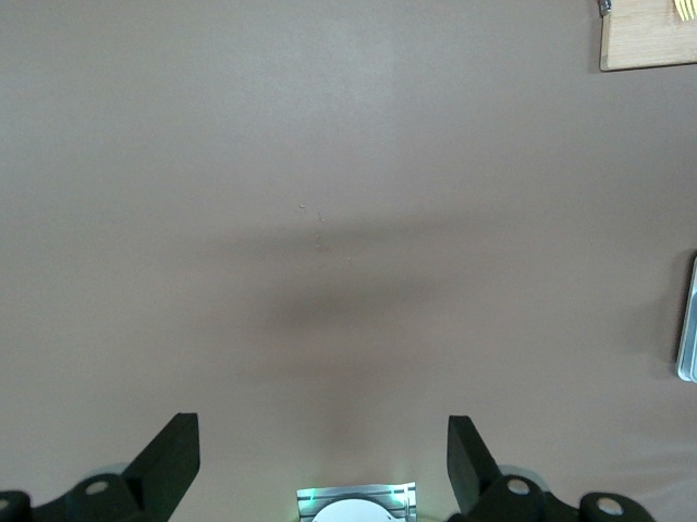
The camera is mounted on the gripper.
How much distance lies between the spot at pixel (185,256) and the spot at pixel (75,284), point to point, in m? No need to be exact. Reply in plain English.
It comes to 0.16 m.
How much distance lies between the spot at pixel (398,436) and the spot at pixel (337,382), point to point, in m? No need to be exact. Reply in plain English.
It comes to 0.14 m.
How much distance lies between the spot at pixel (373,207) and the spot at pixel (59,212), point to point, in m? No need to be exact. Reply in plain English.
It comes to 0.41 m.
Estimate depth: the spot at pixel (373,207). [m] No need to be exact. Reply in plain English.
The spot at pixel (373,207) sits about 0.55 m away.
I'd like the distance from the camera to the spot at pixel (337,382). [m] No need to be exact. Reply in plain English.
0.63 m or so.
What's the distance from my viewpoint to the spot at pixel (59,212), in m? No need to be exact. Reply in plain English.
It's 0.54 m away.
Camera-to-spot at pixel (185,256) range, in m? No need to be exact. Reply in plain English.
Somewhere near 0.57 m.
